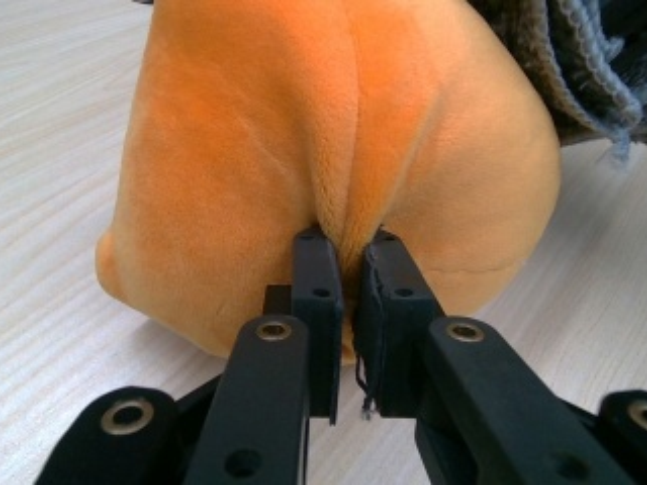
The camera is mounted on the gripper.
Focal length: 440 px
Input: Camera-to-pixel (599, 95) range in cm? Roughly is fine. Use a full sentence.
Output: In this image, the depth of pixel (599, 95) is roughly 14 centimeters.
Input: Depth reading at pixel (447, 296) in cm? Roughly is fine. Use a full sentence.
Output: The range from the camera to pixel (447, 296) is 12 centimeters.
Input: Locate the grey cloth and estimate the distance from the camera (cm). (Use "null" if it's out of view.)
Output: (623, 69), 15 centimeters
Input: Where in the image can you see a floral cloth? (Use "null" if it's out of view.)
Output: null
